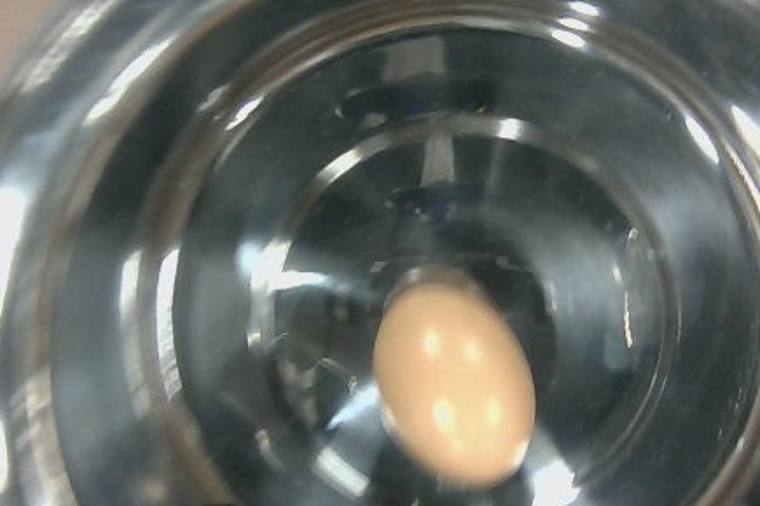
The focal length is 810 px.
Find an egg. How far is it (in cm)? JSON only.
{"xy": [453, 374], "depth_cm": 23.2}
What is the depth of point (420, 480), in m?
0.256
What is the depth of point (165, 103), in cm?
18.6
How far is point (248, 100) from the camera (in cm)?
21.3
